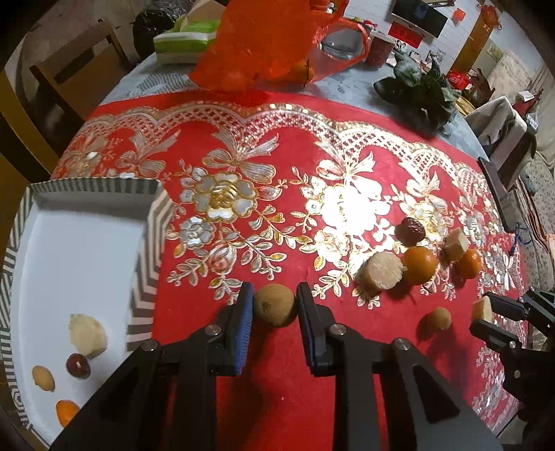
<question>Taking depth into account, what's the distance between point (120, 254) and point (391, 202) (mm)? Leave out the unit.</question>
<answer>254</answer>
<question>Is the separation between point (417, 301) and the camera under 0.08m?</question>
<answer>No</answer>
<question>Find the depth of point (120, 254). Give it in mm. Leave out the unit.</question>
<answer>142</answer>
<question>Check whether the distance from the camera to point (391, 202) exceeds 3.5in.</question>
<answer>Yes</answer>
